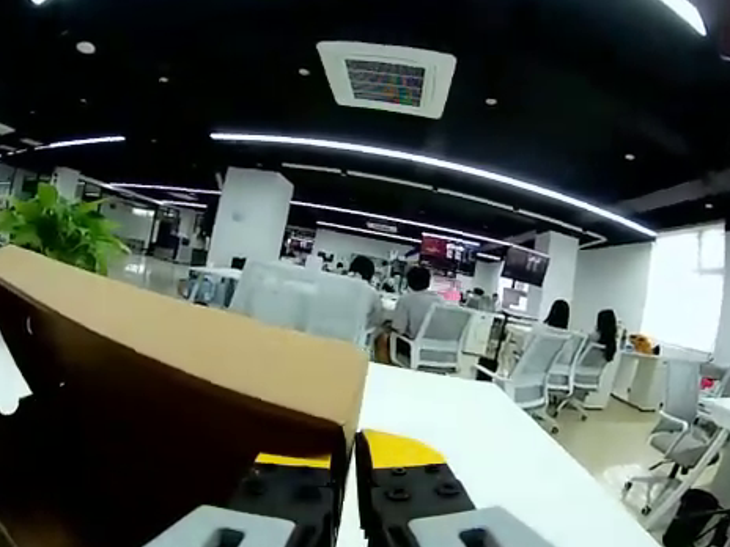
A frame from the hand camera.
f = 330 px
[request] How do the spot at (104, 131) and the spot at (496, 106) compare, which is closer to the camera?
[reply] spot at (496, 106)
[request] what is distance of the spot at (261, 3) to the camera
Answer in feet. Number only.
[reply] 5.4
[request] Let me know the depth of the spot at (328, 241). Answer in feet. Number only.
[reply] 13.6
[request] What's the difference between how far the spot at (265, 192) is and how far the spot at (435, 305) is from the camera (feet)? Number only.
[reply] 5.4
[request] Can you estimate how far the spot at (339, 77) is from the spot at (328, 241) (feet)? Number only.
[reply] 7.1
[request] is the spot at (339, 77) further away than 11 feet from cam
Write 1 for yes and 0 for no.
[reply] 0
